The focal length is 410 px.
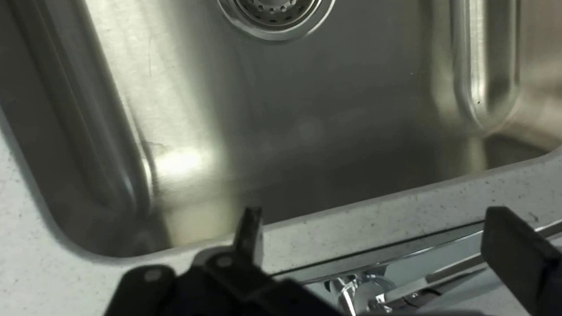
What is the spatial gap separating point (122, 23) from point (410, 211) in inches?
11.31

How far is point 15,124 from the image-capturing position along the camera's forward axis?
0.249 metres

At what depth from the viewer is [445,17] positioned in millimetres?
397

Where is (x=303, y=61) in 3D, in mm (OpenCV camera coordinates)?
(22, -93, 401)

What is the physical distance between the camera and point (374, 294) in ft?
0.898

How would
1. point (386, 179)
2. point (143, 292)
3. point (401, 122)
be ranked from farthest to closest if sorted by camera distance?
point (401, 122) > point (386, 179) > point (143, 292)

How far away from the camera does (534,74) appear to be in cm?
36.2

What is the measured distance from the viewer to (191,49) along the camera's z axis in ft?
1.256

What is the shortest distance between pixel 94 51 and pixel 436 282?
1.104 ft

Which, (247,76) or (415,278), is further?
(247,76)

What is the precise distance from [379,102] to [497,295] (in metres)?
0.205

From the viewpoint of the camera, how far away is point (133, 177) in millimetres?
388

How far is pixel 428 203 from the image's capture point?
0.953ft

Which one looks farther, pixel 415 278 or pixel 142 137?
pixel 142 137

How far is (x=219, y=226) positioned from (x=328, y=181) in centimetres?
11.4

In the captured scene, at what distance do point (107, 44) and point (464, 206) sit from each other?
1.060 feet

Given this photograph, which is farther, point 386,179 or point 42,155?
point 386,179

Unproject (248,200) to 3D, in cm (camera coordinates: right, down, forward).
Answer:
(-3.1, 4.1, 39.1)

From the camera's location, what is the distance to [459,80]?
1.349ft

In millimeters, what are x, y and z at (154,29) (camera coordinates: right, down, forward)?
(-112, -115, 372)

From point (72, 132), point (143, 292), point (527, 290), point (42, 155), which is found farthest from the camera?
point (72, 132)

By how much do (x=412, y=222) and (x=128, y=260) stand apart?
20.0cm

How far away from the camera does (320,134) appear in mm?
419
